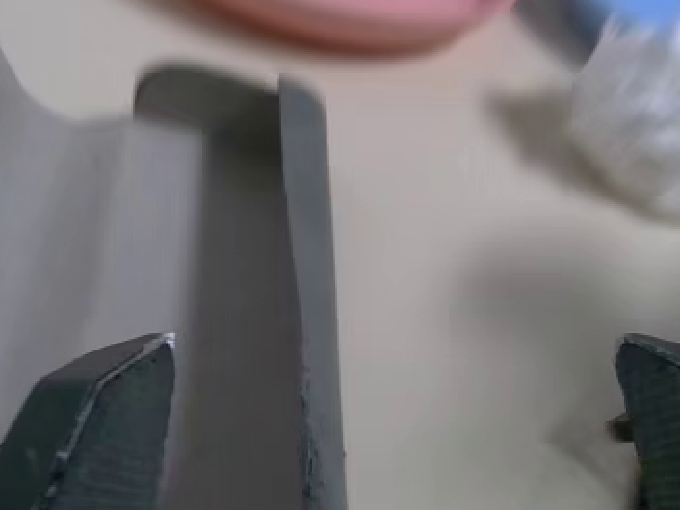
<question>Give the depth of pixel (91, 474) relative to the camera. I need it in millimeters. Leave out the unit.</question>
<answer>69</answer>
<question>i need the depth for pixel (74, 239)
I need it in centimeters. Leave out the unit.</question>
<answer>19.4</answer>
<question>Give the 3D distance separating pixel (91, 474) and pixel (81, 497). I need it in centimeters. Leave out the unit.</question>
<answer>0.3</answer>
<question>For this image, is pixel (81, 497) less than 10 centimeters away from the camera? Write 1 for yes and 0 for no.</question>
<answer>1</answer>
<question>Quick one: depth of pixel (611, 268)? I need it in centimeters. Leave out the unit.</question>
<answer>25.7</answer>
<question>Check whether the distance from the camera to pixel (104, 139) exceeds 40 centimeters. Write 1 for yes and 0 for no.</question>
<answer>0</answer>
